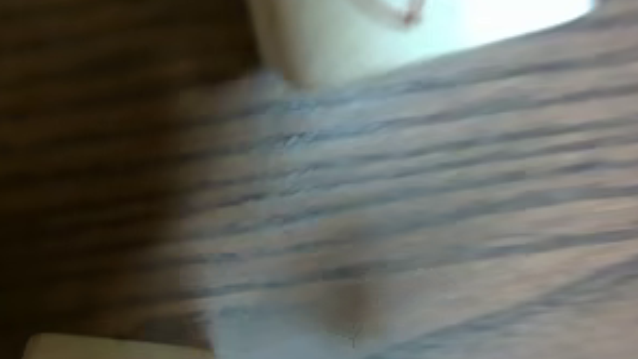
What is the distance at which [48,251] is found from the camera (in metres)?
0.10

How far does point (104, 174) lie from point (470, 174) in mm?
54

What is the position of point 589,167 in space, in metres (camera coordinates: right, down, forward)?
(0.039, -0.001, 0.114)

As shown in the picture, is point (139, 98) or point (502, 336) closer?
point (139, 98)

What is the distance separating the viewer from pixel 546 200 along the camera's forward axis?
0.11m

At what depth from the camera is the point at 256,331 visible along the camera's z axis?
0.11 m

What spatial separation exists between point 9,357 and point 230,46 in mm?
60

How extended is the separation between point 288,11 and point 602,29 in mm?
57

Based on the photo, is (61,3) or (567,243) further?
(567,243)

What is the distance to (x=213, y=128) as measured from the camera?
10.2 centimetres

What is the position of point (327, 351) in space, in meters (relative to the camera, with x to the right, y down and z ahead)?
(0.001, 0.028, 0.115)

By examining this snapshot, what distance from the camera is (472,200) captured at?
0.11 metres

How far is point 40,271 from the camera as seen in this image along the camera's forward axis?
0.10m

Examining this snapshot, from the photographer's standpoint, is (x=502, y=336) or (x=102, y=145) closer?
(x=102, y=145)

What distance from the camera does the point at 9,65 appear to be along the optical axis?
9.4 centimetres

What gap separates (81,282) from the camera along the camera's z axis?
0.341 feet

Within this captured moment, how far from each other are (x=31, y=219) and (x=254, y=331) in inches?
1.54

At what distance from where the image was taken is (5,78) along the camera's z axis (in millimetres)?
94

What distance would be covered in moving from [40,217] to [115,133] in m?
0.02

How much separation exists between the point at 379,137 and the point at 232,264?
0.095ft

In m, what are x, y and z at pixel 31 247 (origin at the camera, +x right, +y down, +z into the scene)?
(-0.044, 0.010, 0.101)
